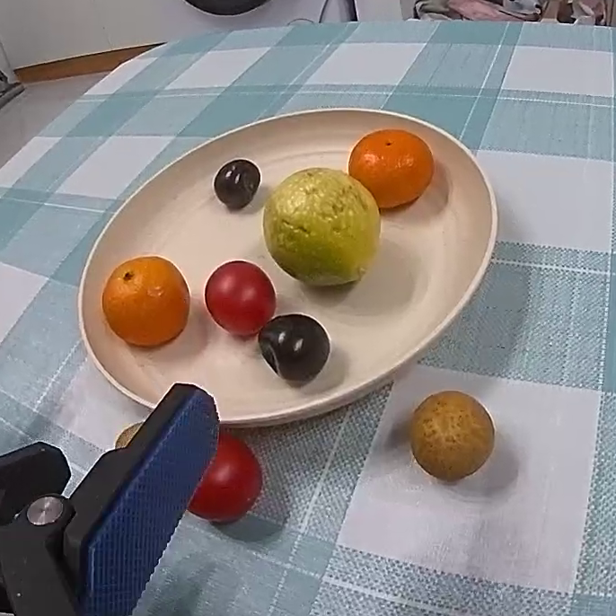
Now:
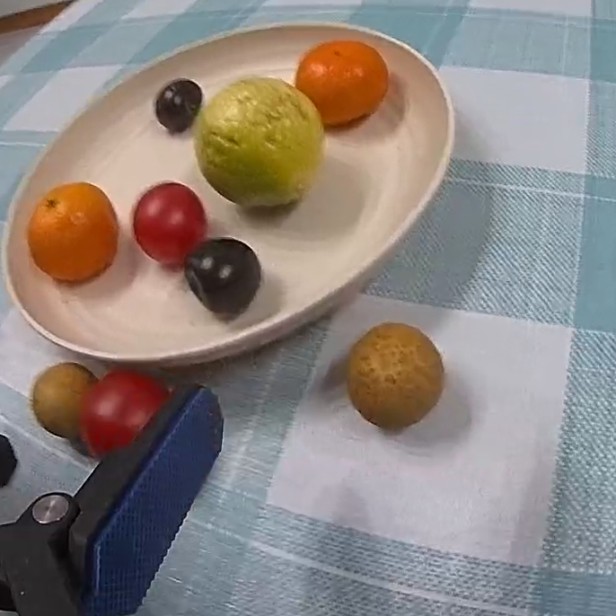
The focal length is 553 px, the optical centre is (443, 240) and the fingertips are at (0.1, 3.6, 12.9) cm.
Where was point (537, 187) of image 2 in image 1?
[569, 266]
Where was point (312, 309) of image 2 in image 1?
[378, 380]
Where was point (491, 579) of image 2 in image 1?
[534, 604]
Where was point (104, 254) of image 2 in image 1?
[177, 323]
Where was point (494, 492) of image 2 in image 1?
[535, 531]
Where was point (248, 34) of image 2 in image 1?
[297, 117]
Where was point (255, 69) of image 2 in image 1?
[305, 151]
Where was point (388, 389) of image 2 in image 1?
[448, 448]
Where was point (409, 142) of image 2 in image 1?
[453, 225]
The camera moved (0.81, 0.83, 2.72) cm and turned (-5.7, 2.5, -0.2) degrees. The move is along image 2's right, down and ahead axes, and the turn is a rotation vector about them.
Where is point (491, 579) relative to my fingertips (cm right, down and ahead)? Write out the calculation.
Match in image 1: (534, 604)
Lens distortion: too large to triangulate
Estimated depth ≈ 11.8 cm
Right of the camera ≈ 1.2 cm
Down from the camera ≈ 8.4 cm
From the fingertips = (right, down, depth) − fingertips = (1.2, 8.4, 11.8) − (0.1, 3.6, 12.9) = (1.1, 4.8, -1.1) cm
Would the fingertips close on that exact spot? no
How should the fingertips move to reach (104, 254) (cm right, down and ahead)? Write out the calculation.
Match in image 1: (177, 323)
Lens distortion: too large to triangulate
Estimated depth ≈ 18.2 cm
Right of the camera ≈ -12.9 cm
Down from the camera ≈ 0.5 cm
From the fingertips = (right, down, depth) − fingertips = (-12.9, 0.5, 18.2) − (0.1, 3.6, 12.9) = (-13.0, -3.1, 5.3) cm
Would the fingertips close on that exact spot? no
